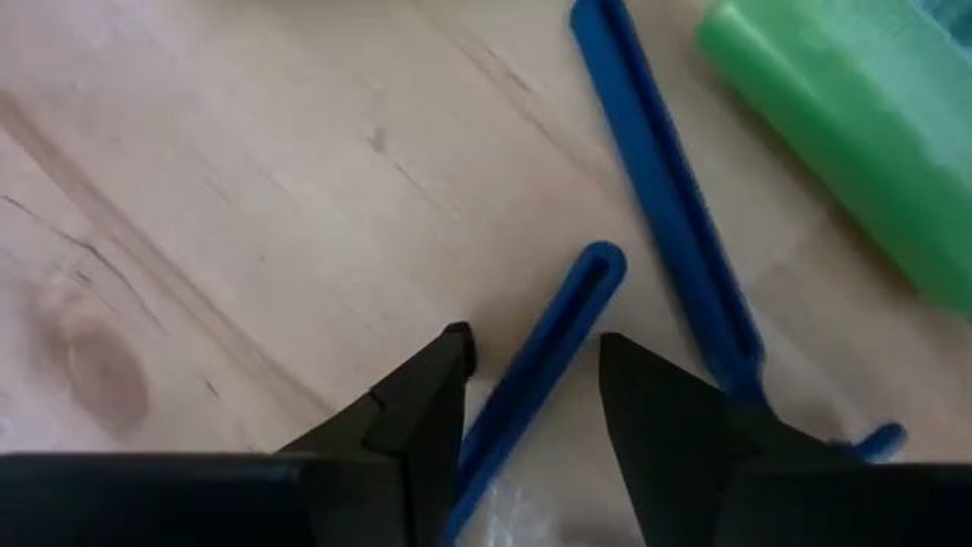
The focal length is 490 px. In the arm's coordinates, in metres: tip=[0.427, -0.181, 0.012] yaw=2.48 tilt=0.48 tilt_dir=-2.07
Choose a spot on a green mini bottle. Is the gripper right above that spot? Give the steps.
Green mini bottle: at (851, 122)
Going straight down, the gripper lands at: (533, 364)
Error right in the image ≈ 0.057 m
Error up in the image ≈ 0.044 m
Image right, in the arm's axes = (cos(yaw), sin(yaw)) = (cos(2.48), sin(2.48)) = (-0.789, 0.614)
Image up, in the arm's axes = (-sin(yaw), cos(yaw)) = (-0.614, -0.789)
Move = error right × image right + error up × image up = 0.057 × (-0.789, 0.614) + 0.044 × (-0.614, -0.789) = (-0.072, 0.000) m
Goal = tip + move = (0.427, -0.181) + (-0.072, 0.000) = (0.355, -0.181) m
Length of the move = √((-0.072)² + 0.000²) = 0.072 m
Lined up (within 0.02 m)? 0.072 ≥ 0.02, so no
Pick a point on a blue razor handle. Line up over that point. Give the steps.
Blue razor handle: at (555, 325)
Going straight down, the gripper lands at: (533, 364)
Error right in the image ≈ 0.004 m
Error up in the image ≈ 0.008 m
Image right, in the arm's axes = (cos(yaw), sin(yaw)) = (cos(2.48), sin(2.48)) = (-0.789, 0.614)
Image up, in the arm's axes = (-sin(yaw), cos(yaw)) = (-0.614, -0.789)
Move = error right × image right + error up × image up = 0.004 × (-0.789, 0.614) + 0.008 × (-0.614, -0.789) = (-0.008, -0.004) m
Goal = tip + move = (0.427, -0.181) + (-0.008, -0.004) = (0.419, -0.185) m
Length of the move = √((-0.008)² + (-0.004)²) = 0.009 m
Lined up already (within 0.02 m)? 0.009 < 0.02, so yes
